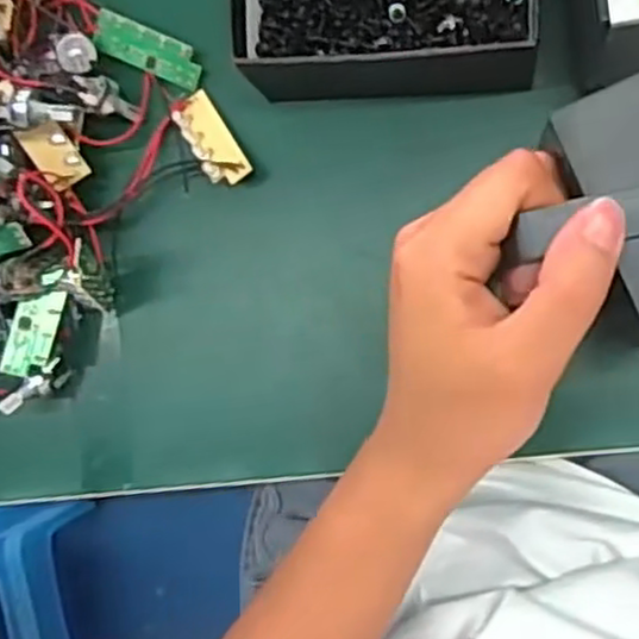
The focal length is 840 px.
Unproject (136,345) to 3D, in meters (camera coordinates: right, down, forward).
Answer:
(-0.079, 0.011, 0.366)

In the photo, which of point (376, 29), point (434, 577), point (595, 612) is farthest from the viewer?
point (434, 577)

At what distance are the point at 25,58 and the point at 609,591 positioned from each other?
1.183 feet

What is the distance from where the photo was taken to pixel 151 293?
0.367 m

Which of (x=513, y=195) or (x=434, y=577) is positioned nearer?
(x=513, y=195)

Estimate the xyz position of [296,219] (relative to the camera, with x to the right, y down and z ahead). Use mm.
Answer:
(-9, -42, 352)

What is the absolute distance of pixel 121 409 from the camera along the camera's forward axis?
367 mm

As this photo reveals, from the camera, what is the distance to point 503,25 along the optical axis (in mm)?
322

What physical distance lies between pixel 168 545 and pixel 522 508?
0.913 m

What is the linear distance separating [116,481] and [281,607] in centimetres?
9.0

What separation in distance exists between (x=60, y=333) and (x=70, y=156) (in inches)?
2.92

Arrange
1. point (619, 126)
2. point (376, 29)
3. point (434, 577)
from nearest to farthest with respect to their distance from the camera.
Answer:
1. point (619, 126)
2. point (376, 29)
3. point (434, 577)

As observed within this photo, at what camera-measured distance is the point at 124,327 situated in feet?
1.212

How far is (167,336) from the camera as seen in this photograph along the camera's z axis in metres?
0.360

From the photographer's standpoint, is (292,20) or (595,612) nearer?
(292,20)

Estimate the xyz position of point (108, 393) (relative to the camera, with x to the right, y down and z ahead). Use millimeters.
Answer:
(-92, 32, 373)

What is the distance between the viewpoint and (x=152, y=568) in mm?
1220

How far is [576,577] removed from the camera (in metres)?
0.412

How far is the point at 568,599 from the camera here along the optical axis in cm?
40.6

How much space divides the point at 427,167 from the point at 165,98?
0.382 ft

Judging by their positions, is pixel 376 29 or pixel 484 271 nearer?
pixel 484 271

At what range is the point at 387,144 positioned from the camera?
0.350 meters

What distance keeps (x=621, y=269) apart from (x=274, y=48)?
0.167 metres
